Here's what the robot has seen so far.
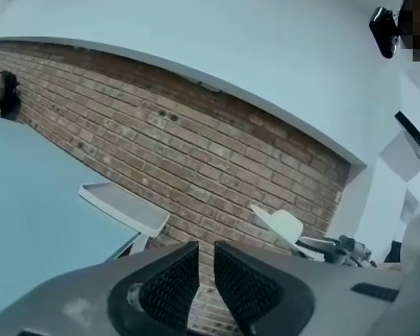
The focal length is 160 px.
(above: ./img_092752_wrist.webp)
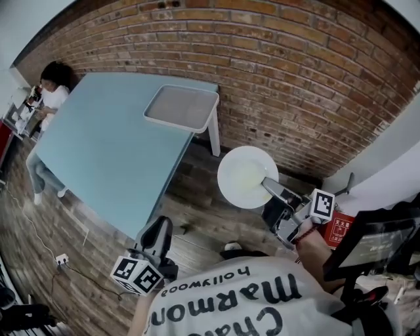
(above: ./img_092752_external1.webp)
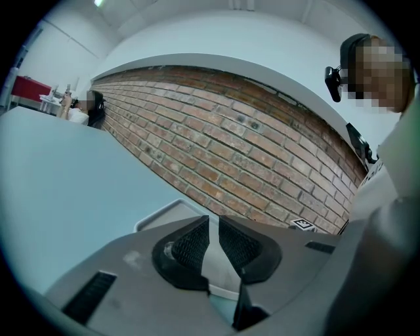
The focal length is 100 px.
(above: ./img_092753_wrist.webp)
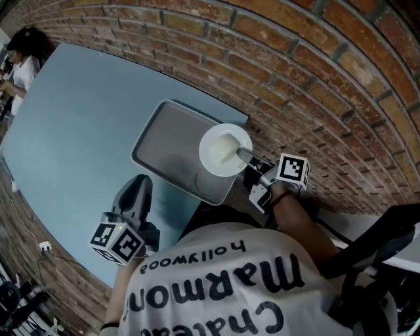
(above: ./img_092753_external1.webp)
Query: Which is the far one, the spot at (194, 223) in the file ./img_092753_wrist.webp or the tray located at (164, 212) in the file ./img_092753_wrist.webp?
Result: Given the spot at (194, 223) in the file ./img_092753_wrist.webp and the tray located at (164, 212) in the file ./img_092753_wrist.webp, the farther one from the lens is the tray located at (164, 212) in the file ./img_092753_wrist.webp.
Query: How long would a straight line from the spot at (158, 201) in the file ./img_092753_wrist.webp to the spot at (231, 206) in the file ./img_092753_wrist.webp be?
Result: The 3D distance between the spot at (158, 201) in the file ./img_092753_wrist.webp and the spot at (231, 206) in the file ./img_092753_wrist.webp comes to 29.6cm.
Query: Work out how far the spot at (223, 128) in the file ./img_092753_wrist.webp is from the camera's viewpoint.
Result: Seen from the camera, the spot at (223, 128) in the file ./img_092753_wrist.webp lies at a depth of 44.1cm.
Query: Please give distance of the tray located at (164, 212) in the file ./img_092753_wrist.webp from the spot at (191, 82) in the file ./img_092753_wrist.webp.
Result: The direct distance between the tray located at (164, 212) in the file ./img_092753_wrist.webp and the spot at (191, 82) in the file ./img_092753_wrist.webp works out to 68.7cm.
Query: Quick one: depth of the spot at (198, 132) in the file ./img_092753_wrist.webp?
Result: The depth of the spot at (198, 132) in the file ./img_092753_wrist.webp is 46.3cm.
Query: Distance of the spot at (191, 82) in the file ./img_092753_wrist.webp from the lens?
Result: The estimated depth of the spot at (191, 82) in the file ./img_092753_wrist.webp from the camera is 48.5cm.
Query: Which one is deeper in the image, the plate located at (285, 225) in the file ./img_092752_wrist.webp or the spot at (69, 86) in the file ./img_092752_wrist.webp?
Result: Of the spot at (69, 86) in the file ./img_092752_wrist.webp and the plate located at (285, 225) in the file ./img_092752_wrist.webp, the camera is farther from the spot at (69, 86) in the file ./img_092752_wrist.webp.
